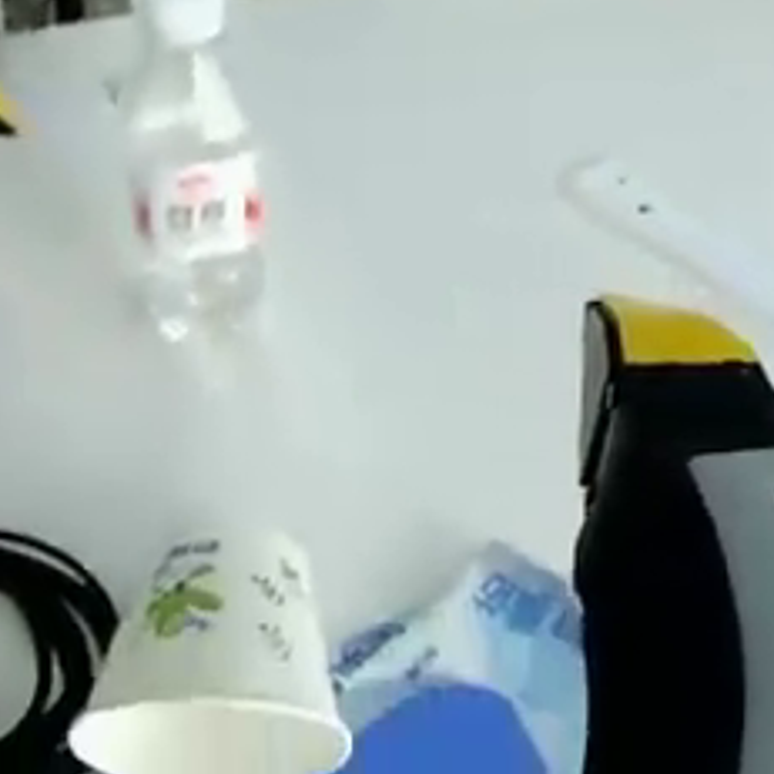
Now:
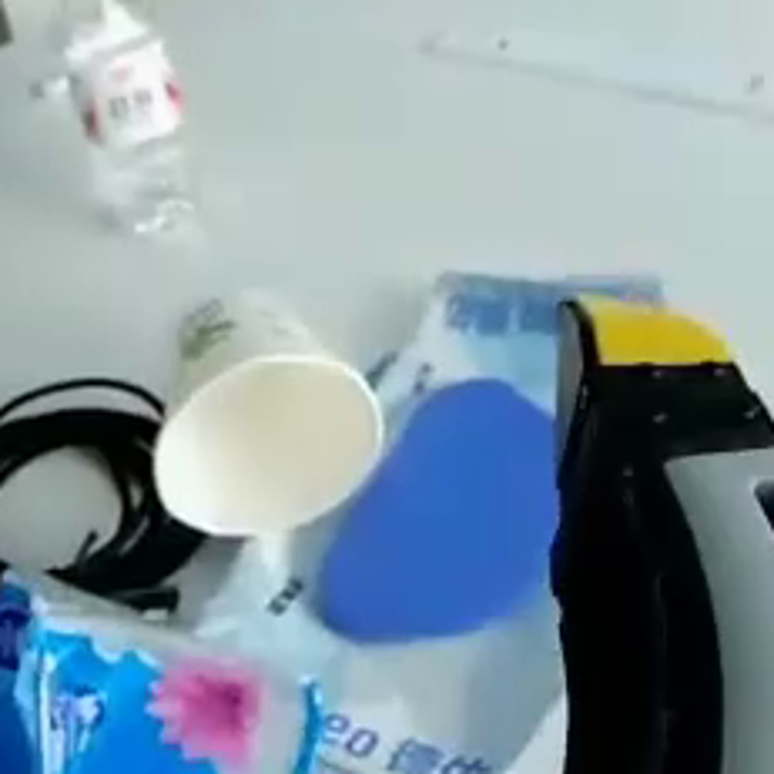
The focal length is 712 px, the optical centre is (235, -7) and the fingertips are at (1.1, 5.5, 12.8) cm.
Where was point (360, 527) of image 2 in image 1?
out of view
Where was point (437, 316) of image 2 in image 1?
[467, 591]
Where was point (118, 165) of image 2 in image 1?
[167, 268]
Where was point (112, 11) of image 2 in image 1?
[204, 87]
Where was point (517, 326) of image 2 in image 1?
[550, 629]
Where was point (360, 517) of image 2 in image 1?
out of view
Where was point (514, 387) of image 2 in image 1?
[517, 707]
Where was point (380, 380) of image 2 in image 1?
[375, 653]
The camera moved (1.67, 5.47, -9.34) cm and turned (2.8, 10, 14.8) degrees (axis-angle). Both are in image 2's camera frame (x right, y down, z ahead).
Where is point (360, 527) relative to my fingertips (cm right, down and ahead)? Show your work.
Match in image 1: out of view, so can't triangulate
Depth ≈ 18.5 cm
Right of the camera ≈ 4.1 cm
Down from the camera ≈ 17.8 cm
Offset = (right, down, depth) - fingertips = (4.1, 17.8, 18.5) - (1.1, 5.5, 12.8) = (3.0, 12.3, 5.7) cm
Would the fingertips close on that exact spot? no
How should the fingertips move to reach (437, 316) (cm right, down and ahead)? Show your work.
Match in image 1: (467, 591)
Lens distortion: too large to triangulate
Depth ≈ 27.0 cm
Right of the camera ≈ 8.5 cm
Down from the camera ≈ 13.6 cm
Offset = (right, down, depth) - fingertips = (8.5, 13.6, 27.0) - (1.1, 5.5, 12.8) = (7.4, 8.1, 14.2) cm
Would the fingertips close on that exact spot? no
